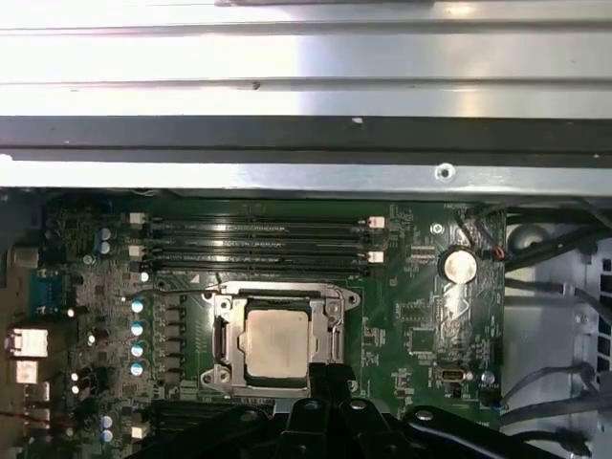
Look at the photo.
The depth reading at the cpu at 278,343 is 24.2 cm.
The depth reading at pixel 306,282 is 24.7 cm.
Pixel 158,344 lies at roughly 25.3 cm from the camera.
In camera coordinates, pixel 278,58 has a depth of 27.1 cm.
